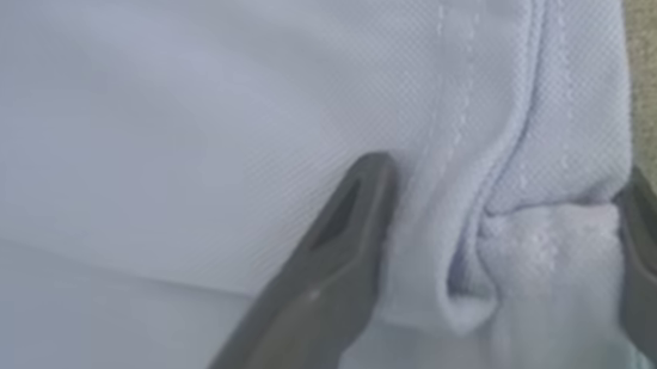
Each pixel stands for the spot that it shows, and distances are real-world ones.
What's the length of the vector from pixel x=584, y=202 to pixel x=92, y=160? Tell me briefly.
Close to 9.7 centimetres.
Please tell me the depth of pixel x=584, y=202 as seen from the camera. Answer in a sentence.
It's 9.1 centimetres away.
I need the actual distance from pixel x=430, y=5 to pixel x=379, y=283, not the on-screen one. Tell me briefly.
Somewhere around 4.8 centimetres.
What's the depth to pixel x=106, y=227? Tell me briefly.
13.3 centimetres from the camera.
